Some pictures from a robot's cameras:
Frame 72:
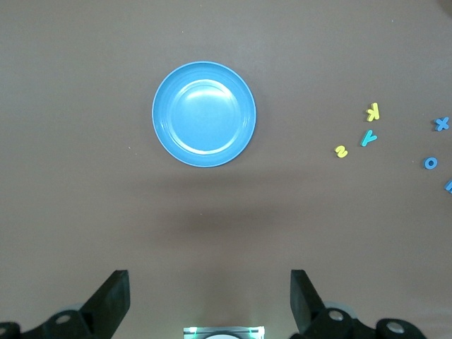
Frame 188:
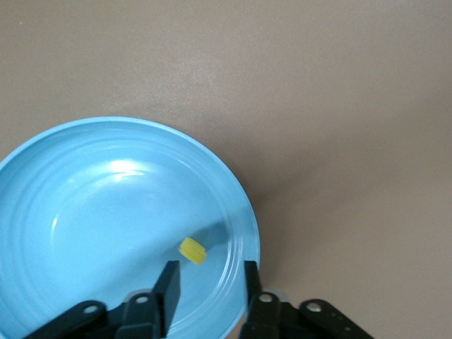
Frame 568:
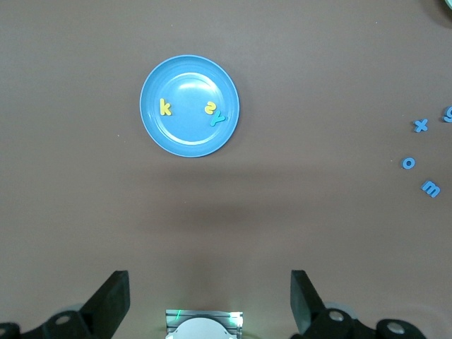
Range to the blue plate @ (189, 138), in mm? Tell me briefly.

Maybe 573 mm.

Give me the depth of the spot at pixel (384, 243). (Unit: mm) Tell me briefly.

630 mm, roughly.

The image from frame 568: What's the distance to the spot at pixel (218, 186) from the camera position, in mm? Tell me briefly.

Around 604 mm.

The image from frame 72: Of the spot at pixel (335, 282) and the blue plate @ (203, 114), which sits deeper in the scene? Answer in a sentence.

The spot at pixel (335, 282) is deeper.

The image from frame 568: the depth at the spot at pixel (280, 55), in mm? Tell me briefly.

Maybe 535 mm.

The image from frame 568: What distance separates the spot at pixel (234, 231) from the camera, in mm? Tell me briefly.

Around 629 mm.

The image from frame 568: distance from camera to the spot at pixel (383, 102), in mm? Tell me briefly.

553 mm from the camera.

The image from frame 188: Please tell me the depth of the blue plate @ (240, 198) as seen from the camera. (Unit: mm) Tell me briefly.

Around 200 mm.

